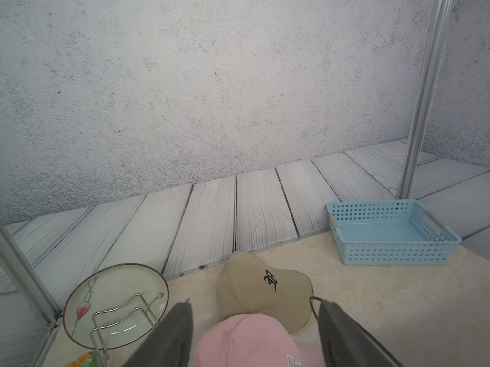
the 3d offset from hand to the pink cap seen at 250,340 in hand frame
I need it in centimetres. Reply in plain English.

I can touch the pink cap seen at 250,340 with my fingertips by moving 0.4 cm right, 27.8 cm down and 14.3 cm forward.

Quick one: lateral offset from the jaws to the tan baseball cap seen at 255,288 in centimetres? Reply in plain English.

The left/right gap between the gripper fingers and the tan baseball cap seen at 255,288 measures 1.5 cm right.

I want to know how far the tan baseball cap seen at 255,288 is from the camera. I need it in centimetres. Reply in plain English.

The depth at the tan baseball cap seen at 255,288 is 47.0 cm.

